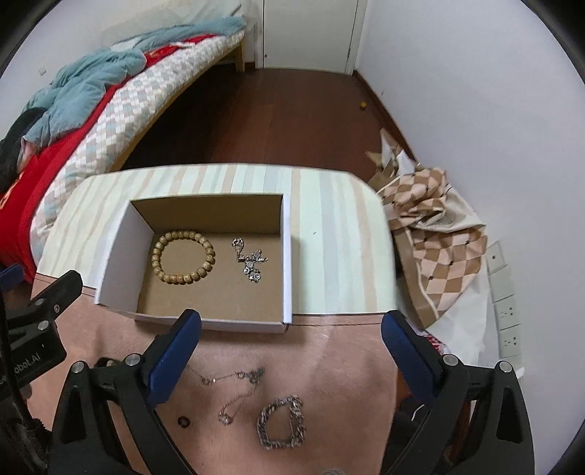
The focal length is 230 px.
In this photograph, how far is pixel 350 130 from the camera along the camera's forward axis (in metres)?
1.153

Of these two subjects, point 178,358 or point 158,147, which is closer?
point 178,358

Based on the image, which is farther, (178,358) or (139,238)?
(139,238)

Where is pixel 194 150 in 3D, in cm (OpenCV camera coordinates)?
(-49.0, -49.7, 99.4)

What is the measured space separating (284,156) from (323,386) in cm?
98.6

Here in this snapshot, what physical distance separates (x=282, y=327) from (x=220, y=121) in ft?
4.355

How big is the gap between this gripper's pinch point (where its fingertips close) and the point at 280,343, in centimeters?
10.4

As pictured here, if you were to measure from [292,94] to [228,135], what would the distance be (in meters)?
0.667

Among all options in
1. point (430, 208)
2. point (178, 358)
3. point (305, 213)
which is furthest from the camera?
point (430, 208)

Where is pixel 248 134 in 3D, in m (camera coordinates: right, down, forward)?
(-0.226, -0.602, 1.070)

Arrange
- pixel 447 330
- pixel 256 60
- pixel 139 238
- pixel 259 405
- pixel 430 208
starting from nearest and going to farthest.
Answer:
pixel 259 405 → pixel 139 238 → pixel 447 330 → pixel 430 208 → pixel 256 60

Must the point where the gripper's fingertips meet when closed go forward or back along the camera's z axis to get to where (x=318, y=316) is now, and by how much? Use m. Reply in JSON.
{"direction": "forward", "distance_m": 0.100}

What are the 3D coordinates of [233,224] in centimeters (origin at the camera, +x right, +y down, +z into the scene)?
(-6.6, -2.8, 25.1)

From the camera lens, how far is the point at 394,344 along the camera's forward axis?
0.089 metres

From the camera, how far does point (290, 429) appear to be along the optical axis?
0.171 meters

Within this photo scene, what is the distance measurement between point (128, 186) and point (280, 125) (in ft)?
3.394

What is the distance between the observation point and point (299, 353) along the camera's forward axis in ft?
0.690

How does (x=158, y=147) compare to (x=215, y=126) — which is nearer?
(x=158, y=147)

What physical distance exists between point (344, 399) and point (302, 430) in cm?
5.4

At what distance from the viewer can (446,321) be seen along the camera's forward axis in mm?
492

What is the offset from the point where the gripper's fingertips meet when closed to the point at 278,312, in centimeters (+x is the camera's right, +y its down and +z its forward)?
(-1.4, 3.0, 9.8)

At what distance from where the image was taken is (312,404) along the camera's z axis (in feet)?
0.608

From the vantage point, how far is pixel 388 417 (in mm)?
178

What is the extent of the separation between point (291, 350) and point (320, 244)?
126 millimetres

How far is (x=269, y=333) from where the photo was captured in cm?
21.2

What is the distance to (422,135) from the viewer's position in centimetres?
86.4

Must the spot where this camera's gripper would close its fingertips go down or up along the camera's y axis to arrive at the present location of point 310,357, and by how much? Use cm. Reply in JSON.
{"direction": "down", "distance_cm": 7.3}
